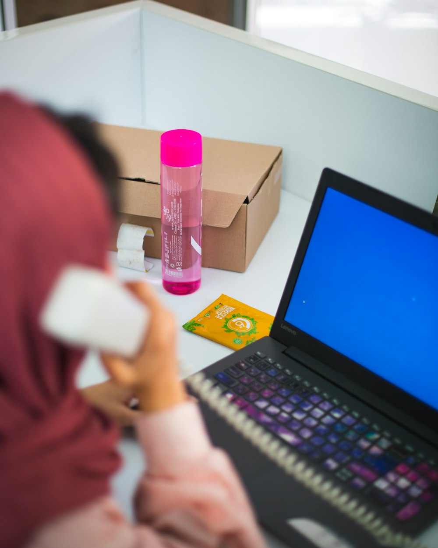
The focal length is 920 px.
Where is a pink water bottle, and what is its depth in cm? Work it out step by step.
Location: (181, 210)
Opposite edges: (181, 129), (181, 293)
Size in the image = 293 - 129 = 164 px
True size ≈ 23.0 cm
Depth = focal length * true size / size in the image = 920 * 23.0 / 164 = 129.0 cm
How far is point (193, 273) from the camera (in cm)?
133.1
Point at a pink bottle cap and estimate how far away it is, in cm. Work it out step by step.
Location: (181, 148)
Opposite edges: (160, 148), (201, 148)
Size in the image = 201 - 160 = 41 px
True size ≈ 5.6 cm
Depth = focal length * true size / size in the image = 920 * 5.6 / 41 = 125.7 cm
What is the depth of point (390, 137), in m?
1.435
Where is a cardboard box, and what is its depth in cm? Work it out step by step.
Location: (221, 193)
Opposite edges: (103, 138), (274, 216)
Size in the image = sqrt((274 - 103)^2 + (216 - 138)^2) = 188 px
True size ≈ 28.1 cm
Depth = focal length * true size / size in the image = 920 * 28.1 / 188 = 137.5 cm
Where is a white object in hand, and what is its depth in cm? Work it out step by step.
Location: (94, 312)
Opposite edges: (50, 293), (145, 334)
Size in the image = sqrt((145 - 50)^2 + (334 - 293)^2) = 103 px
True size ≈ 8.7 cm
Depth = focal length * true size / size in the image = 920 * 8.7 / 103 = 77.7 cm
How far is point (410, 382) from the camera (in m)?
1.073
